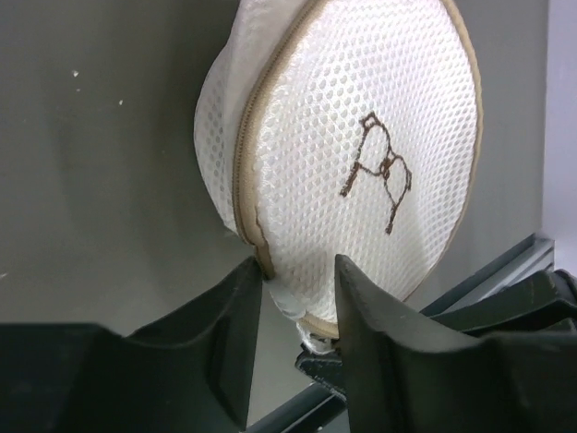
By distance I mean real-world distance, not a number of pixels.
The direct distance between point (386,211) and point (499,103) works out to 15 in.
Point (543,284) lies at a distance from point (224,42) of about 8 in.
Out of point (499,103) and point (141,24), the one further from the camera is point (499,103).
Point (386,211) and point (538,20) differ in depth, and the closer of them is point (386,211).
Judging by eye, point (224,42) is 8 in from the camera.
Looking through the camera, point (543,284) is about 6 in away.
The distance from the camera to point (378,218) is 7 in.
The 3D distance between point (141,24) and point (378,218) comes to 6 in.
